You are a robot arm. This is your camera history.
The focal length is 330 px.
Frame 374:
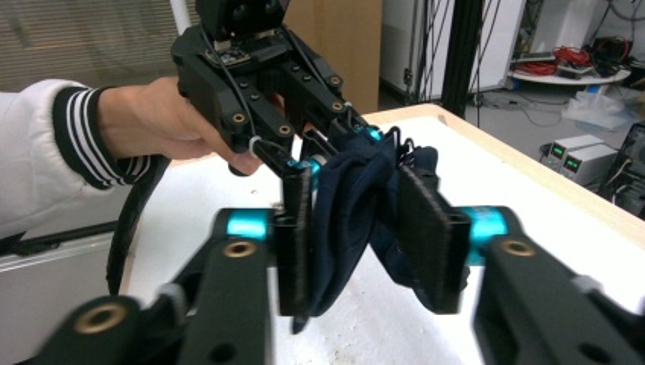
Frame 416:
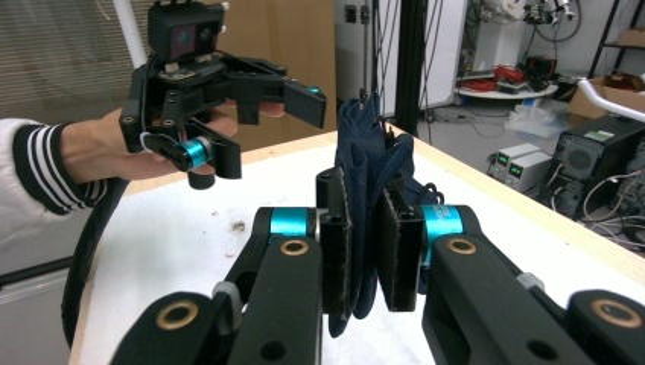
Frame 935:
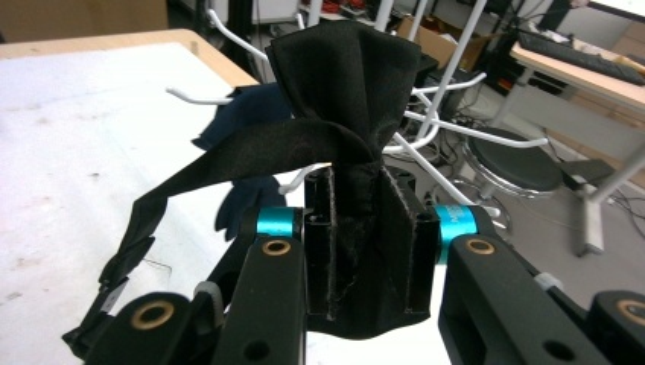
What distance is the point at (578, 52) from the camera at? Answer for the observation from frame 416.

110.1 inches.

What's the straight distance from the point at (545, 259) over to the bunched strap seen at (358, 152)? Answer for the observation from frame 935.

63.3 inches.

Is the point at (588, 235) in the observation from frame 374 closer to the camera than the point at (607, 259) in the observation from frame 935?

Yes.

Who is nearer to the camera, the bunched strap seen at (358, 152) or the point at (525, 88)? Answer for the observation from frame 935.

The bunched strap seen at (358, 152).

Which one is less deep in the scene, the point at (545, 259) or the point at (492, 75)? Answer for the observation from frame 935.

The point at (545, 259).

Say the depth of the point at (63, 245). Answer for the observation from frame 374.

56.7 inches.

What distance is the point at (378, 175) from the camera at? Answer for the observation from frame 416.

3.9 inches.

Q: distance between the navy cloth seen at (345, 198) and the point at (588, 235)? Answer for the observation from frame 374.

14.7 inches.

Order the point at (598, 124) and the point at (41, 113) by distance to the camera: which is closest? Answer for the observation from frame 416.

The point at (598, 124).

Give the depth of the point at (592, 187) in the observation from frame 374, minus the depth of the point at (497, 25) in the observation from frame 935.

-38.6 inches.

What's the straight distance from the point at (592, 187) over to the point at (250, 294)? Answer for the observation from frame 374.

73.9 inches.

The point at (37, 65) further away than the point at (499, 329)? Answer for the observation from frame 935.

Yes.

